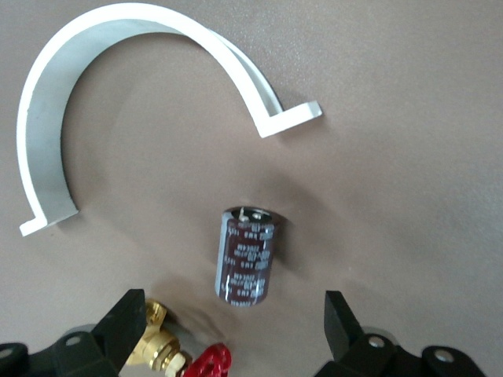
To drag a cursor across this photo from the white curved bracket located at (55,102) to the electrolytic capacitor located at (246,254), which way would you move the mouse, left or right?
right
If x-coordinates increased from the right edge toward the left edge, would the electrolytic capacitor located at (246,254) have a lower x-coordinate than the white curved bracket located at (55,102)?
yes
